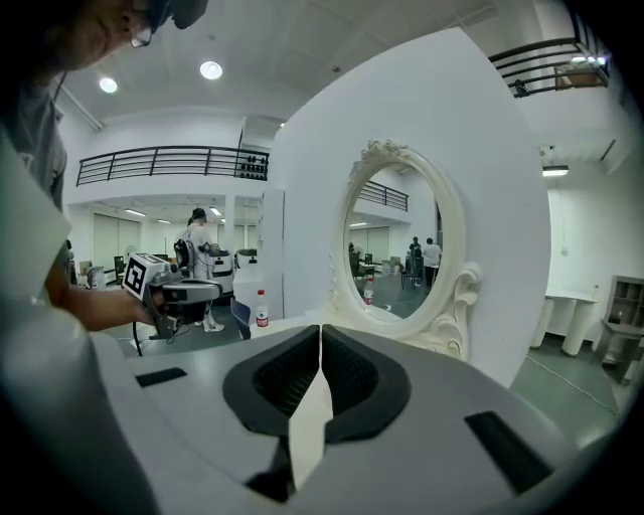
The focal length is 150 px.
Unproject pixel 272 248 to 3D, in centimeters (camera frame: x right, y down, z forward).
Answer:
(-98.0, -10.1, 297.7)

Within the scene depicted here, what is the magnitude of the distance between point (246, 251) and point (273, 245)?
7.827ft

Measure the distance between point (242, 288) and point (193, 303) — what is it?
117.27 inches

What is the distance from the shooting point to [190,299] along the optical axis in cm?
20.8

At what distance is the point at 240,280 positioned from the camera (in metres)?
2.950

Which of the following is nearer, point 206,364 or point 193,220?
point 206,364

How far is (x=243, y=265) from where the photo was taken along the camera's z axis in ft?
14.880

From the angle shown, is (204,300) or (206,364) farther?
(204,300)

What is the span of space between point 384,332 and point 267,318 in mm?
960

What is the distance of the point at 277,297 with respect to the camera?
3101 mm

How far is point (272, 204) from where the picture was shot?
9.556 feet

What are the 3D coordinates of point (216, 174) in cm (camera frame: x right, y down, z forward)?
(-390.9, -298.7, 469.2)

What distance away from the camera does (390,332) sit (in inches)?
26.75

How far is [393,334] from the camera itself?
65.8cm

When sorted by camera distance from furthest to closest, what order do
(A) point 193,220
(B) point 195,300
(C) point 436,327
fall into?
1. (A) point 193,220
2. (C) point 436,327
3. (B) point 195,300

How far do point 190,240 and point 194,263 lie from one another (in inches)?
18.69

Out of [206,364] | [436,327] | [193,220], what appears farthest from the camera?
[193,220]

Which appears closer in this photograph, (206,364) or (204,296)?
(206,364)

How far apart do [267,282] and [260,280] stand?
5.88 inches

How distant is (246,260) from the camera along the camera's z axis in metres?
4.579

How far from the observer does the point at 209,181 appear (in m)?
4.616

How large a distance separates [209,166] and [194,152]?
94.8 cm

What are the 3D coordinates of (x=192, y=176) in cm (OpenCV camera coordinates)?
(-479.4, -289.9, 433.1)
